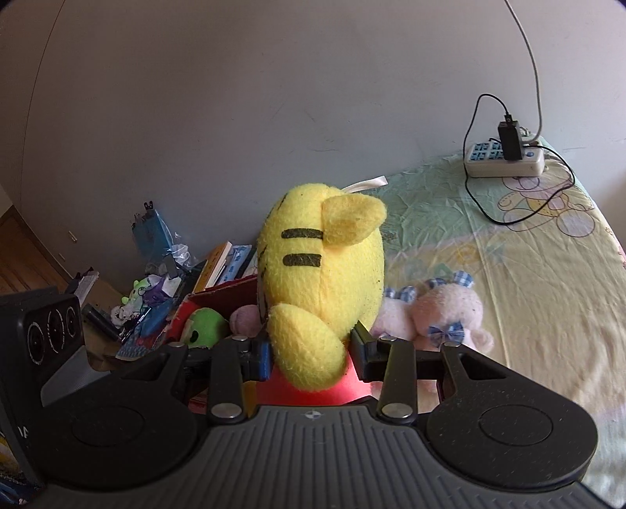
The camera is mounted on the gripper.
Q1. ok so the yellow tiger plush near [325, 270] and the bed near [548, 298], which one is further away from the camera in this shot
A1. the bed

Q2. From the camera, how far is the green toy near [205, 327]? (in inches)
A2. about 16.8 inches

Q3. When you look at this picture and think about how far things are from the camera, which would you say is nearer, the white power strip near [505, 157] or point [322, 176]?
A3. the white power strip near [505, 157]

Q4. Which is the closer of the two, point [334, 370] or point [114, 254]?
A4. point [334, 370]

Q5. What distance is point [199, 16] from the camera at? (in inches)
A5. about 19.3 inches

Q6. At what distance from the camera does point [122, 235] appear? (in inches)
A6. about 46.9 inches

